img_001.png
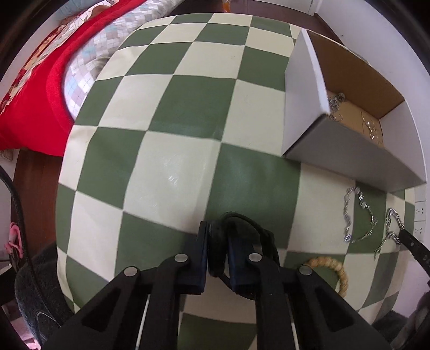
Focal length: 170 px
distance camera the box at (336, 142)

about 9.2 centimeters

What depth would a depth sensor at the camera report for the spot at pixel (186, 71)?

about 16.3 centimeters

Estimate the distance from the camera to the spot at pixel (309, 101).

about 8.8 centimeters

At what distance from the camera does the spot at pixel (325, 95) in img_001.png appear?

about 7.2 centimeters

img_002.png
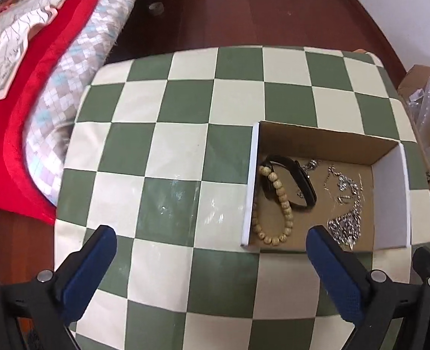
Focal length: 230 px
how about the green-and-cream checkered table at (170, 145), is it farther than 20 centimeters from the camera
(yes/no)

yes

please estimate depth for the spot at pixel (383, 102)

about 30.0 centimeters

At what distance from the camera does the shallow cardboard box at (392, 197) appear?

about 21.3 centimeters

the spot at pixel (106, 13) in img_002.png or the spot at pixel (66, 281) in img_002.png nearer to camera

the spot at pixel (66, 281) in img_002.png

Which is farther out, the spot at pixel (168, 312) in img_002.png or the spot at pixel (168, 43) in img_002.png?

the spot at pixel (168, 43) in img_002.png

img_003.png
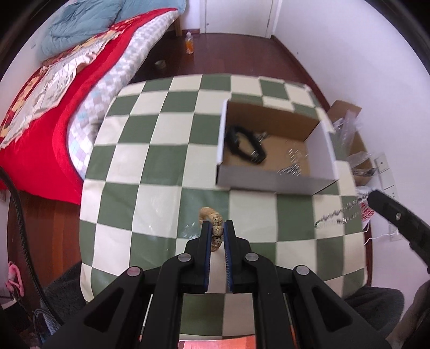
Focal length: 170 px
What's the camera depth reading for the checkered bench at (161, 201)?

about 25.2 centimeters

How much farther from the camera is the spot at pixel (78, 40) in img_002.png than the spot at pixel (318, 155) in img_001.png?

27.9 centimeters

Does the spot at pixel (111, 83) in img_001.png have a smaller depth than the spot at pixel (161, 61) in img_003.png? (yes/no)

yes

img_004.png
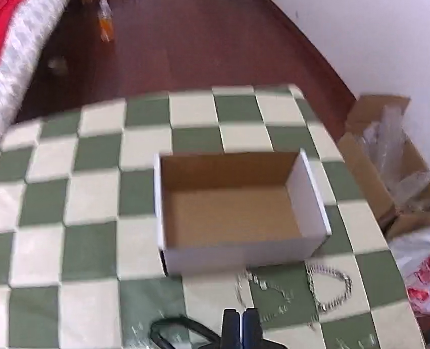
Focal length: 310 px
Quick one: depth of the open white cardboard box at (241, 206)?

about 41.0 centimeters

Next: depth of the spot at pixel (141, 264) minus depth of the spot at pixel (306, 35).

about -123.1 centimeters

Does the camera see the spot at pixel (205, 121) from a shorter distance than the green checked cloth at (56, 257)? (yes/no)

no

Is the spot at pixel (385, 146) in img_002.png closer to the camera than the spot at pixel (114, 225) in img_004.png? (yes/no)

yes

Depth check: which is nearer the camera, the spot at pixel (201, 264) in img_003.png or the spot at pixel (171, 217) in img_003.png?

the spot at pixel (201, 264) in img_003.png

